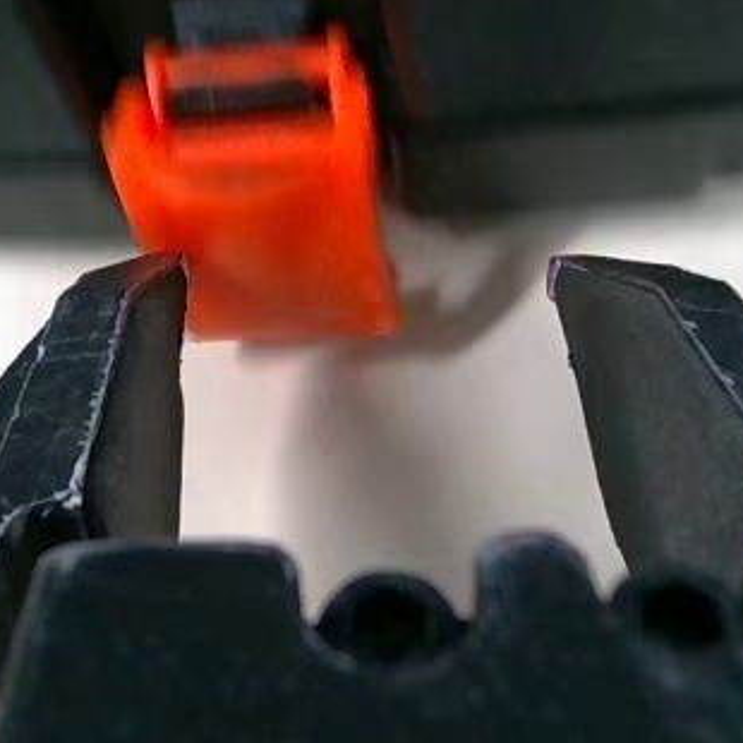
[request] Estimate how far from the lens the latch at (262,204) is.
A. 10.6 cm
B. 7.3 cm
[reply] A.
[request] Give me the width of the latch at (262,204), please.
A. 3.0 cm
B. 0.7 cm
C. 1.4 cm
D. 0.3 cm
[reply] A.
